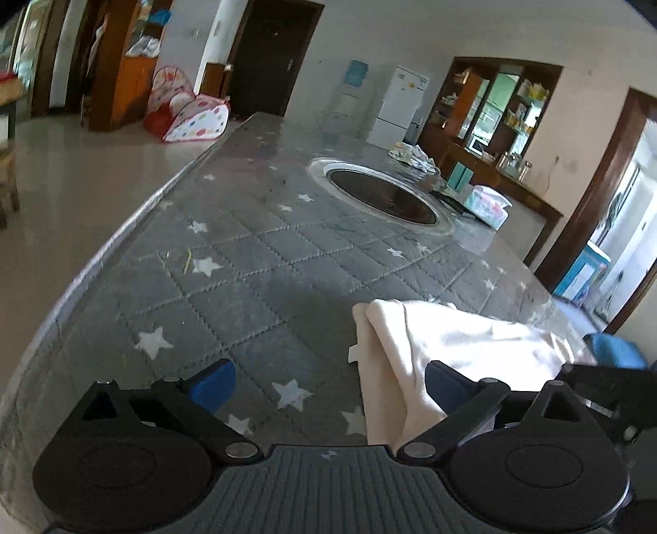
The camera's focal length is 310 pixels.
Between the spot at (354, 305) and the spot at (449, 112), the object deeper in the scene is the spot at (449, 112).
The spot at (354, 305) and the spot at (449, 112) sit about 15ft from each other.
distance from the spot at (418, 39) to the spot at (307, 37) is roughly 5ft
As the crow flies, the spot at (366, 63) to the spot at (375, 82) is 1ft.
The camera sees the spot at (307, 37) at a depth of 10ft.
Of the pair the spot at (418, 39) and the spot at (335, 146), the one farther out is the spot at (418, 39).
